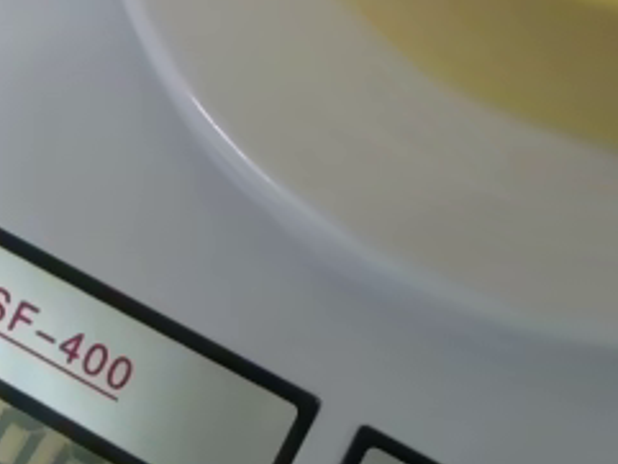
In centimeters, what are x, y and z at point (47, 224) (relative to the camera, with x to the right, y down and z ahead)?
(-3.4, -0.1, 11.1)

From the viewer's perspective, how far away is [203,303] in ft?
0.343

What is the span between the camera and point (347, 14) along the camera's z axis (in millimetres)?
96

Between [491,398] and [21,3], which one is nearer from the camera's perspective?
[491,398]

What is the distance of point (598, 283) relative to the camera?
0.086 m

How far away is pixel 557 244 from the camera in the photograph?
0.086 m

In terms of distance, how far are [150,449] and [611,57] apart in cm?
7.0

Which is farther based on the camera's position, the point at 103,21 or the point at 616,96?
the point at 103,21

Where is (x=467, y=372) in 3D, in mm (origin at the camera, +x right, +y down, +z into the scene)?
(19, 17, 96)

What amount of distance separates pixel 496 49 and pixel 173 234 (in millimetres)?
46

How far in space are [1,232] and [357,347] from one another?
50mm

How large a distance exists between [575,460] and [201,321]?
1.89 inches

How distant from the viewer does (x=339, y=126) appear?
9.4 centimetres

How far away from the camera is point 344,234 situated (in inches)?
3.64

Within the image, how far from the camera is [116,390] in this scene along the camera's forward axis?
105mm

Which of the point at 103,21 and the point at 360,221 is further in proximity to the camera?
the point at 103,21

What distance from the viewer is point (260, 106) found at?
0.317 ft

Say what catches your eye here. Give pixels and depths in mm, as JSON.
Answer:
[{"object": "scale", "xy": [55, 103], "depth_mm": 115}]
